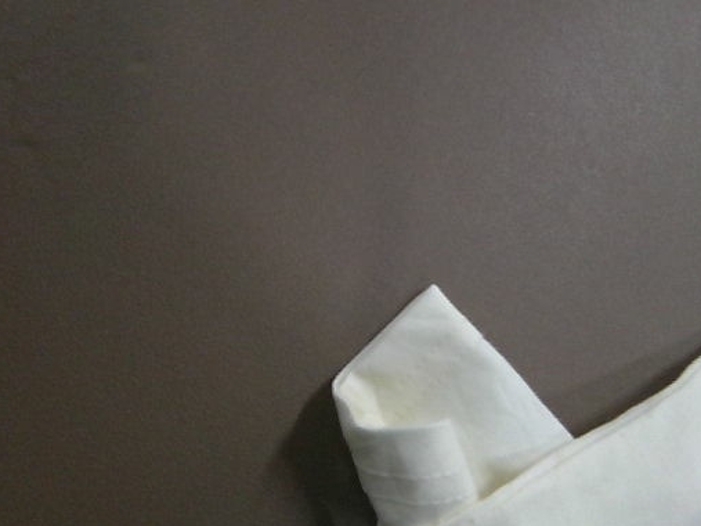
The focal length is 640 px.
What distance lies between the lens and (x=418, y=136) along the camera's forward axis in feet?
0.594

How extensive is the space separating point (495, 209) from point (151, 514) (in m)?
0.122

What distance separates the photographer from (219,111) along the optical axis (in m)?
0.174

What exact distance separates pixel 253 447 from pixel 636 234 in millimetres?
129

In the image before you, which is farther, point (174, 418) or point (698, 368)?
point (698, 368)

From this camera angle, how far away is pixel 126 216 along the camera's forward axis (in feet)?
0.549

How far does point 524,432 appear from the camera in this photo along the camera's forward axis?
17.9 cm

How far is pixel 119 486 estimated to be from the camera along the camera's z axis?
0.161 m

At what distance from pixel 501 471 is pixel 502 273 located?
5.5 cm

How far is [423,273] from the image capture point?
7.08 inches

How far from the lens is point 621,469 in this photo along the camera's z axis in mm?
181

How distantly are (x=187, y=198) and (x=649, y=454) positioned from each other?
150 mm

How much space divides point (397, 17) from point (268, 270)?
81mm

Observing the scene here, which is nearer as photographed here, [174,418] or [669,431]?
[174,418]

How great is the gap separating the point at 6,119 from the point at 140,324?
6.0cm

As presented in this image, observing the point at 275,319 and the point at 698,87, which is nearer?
the point at 275,319

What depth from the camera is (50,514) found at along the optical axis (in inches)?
6.19

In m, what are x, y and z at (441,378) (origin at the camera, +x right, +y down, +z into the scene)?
(0.025, 0.032, 0.178)

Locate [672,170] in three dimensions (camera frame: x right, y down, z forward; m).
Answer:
(0.100, -0.029, 0.195)

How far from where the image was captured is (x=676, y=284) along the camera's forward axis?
19.5cm

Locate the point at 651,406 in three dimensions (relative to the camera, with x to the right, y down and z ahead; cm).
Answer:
(9.0, 4.3, 18.8)
